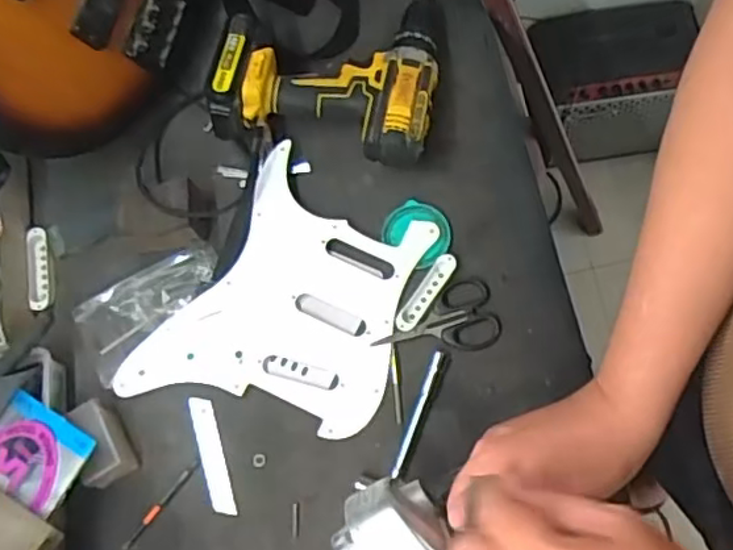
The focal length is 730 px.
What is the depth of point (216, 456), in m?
0.63
